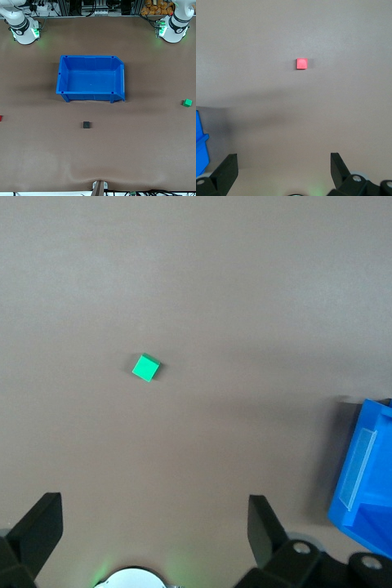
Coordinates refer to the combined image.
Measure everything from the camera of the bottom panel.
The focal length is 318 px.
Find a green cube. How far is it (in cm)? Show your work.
Position in the image: (145, 368)
Edge pixels: (140, 378), (152, 357)
Size in the image = sqrt((152 - 140)^2 + (378 - 357)^2) = 24 px
True size: about 4.1 cm
Depth = focal length * true size / size in the image = 318 * 4.1 / 24 = 54.3 cm
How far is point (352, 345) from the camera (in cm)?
55.0
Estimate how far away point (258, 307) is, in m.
0.541
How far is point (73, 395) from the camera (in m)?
0.598
